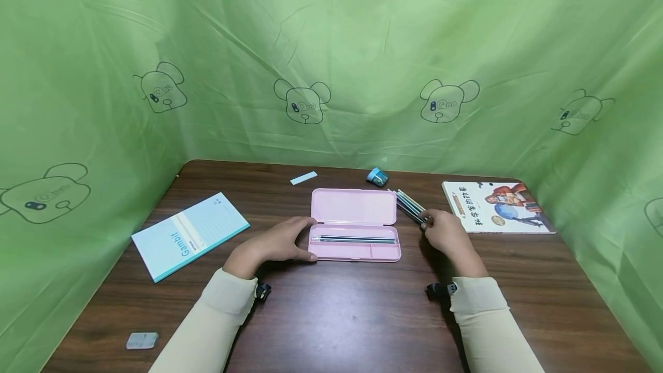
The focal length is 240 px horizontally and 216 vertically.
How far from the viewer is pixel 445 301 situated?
1.538 feet

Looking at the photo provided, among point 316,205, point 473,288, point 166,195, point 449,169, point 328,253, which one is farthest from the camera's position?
point 449,169

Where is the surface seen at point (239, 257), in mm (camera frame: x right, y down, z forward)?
(-154, 131, 394)

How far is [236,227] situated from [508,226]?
65.4 centimetres

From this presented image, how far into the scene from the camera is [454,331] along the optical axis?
0.439 m

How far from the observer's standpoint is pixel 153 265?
489 millimetres

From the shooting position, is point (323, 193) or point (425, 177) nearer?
point (323, 193)

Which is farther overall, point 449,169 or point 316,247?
point 449,169

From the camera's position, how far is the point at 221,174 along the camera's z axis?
681mm

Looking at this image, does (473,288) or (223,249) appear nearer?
(473,288)

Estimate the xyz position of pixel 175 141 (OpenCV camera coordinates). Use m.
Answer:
(-0.394, -0.122, 0.600)

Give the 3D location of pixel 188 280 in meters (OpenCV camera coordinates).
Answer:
(-0.288, 0.208, 0.479)

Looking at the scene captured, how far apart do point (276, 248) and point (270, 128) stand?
33.7 cm

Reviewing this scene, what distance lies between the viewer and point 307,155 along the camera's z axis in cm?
66.5

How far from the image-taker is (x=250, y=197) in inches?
24.44

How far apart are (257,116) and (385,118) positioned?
306mm

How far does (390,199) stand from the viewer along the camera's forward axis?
0.574 m

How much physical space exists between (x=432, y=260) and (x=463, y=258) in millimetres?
118

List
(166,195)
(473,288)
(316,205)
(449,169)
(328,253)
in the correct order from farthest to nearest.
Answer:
(449,169), (166,195), (316,205), (328,253), (473,288)

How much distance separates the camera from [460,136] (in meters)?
0.604

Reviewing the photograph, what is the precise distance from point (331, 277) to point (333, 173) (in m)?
0.323

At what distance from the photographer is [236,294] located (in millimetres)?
367

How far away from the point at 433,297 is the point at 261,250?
348 millimetres
